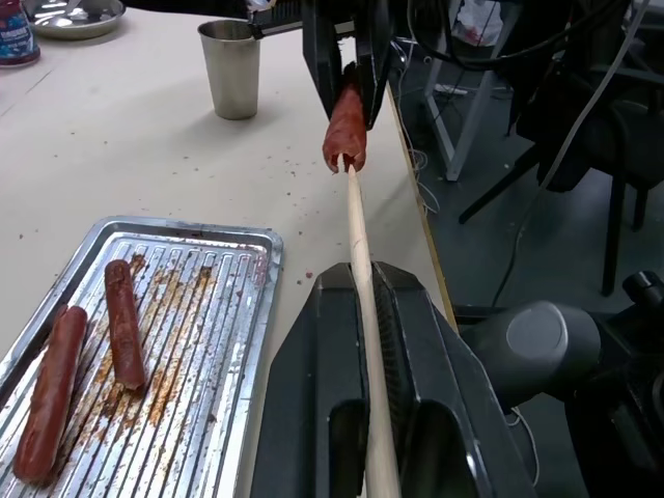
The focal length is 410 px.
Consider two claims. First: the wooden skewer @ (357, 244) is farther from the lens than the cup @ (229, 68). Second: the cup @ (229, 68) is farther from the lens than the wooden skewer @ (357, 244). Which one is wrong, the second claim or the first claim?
the first claim

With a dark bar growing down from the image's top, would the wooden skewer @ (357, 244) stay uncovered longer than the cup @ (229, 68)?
yes

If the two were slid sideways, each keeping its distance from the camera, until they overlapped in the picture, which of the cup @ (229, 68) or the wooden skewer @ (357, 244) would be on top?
the wooden skewer

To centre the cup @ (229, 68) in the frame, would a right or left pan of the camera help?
left

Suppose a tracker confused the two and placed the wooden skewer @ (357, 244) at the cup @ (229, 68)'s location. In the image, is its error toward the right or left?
left

